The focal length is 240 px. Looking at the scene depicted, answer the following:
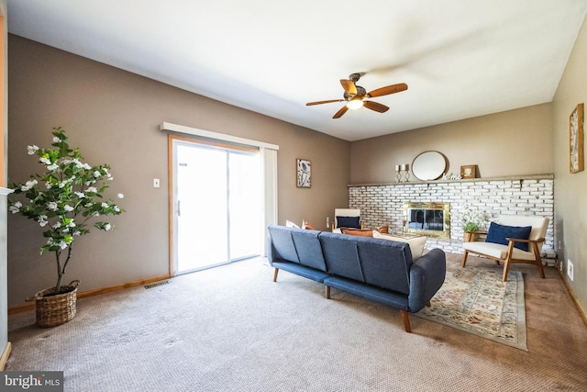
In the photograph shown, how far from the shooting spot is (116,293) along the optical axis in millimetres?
2854

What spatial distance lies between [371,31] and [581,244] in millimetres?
2890

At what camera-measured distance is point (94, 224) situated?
253 centimetres

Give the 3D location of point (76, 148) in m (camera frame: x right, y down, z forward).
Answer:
(-2.31, -0.51, 2.57)

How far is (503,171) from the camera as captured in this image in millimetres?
4500

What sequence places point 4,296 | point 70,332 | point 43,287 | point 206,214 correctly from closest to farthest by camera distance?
point 4,296 → point 70,332 → point 43,287 → point 206,214

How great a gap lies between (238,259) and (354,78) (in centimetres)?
335

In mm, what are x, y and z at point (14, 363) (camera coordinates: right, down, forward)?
(-1907, 1140, 1645)

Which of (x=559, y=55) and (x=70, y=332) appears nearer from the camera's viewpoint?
(x=70, y=332)

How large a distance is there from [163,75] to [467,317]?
14.4 feet

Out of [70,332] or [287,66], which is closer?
[70,332]

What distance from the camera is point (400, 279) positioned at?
2.03 meters

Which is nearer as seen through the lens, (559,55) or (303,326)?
(303,326)

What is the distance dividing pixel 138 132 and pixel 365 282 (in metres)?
3.26

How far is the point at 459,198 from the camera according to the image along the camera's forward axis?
4887 mm

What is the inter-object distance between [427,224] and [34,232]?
20.7 feet

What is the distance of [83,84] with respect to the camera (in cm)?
273

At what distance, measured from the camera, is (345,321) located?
7.24 ft

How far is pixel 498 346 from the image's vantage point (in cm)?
180

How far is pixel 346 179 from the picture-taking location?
261 inches

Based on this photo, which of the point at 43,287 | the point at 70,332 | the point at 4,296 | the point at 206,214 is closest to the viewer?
the point at 4,296

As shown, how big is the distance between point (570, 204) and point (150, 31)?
493 cm

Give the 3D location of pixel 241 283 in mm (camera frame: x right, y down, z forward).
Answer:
(-690, 1160, 3207)
